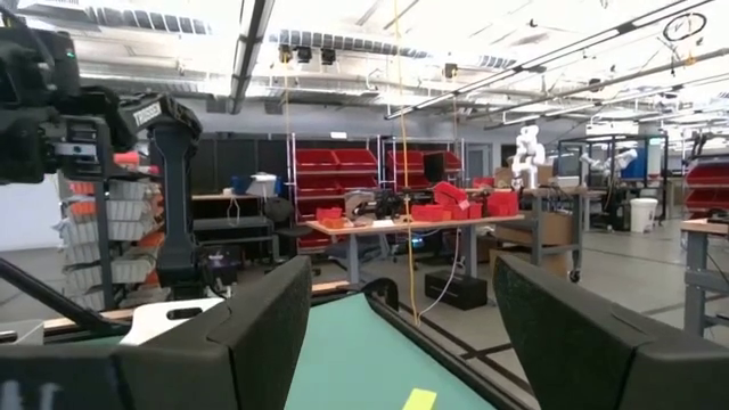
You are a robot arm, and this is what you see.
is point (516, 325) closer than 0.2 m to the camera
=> yes
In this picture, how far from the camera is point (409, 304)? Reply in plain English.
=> I'd estimate 3.0 m.
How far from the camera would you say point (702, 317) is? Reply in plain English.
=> The depth is 2.0 m.
